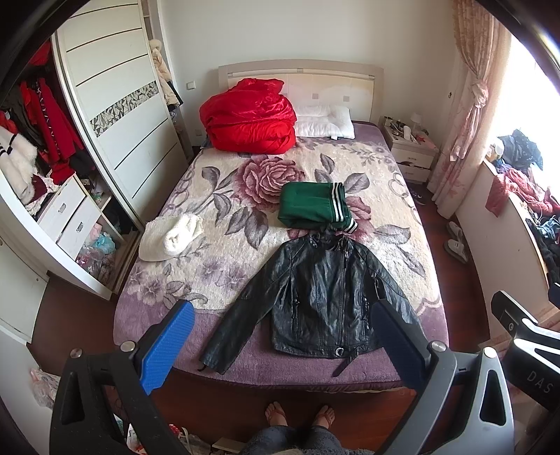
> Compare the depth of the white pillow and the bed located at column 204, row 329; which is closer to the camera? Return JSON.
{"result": "bed"}
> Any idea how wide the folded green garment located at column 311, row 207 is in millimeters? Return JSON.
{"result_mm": 381}
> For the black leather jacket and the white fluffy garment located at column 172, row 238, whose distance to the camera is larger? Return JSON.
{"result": "white fluffy garment"}
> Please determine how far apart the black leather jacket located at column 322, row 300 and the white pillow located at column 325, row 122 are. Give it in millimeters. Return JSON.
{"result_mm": 1634}
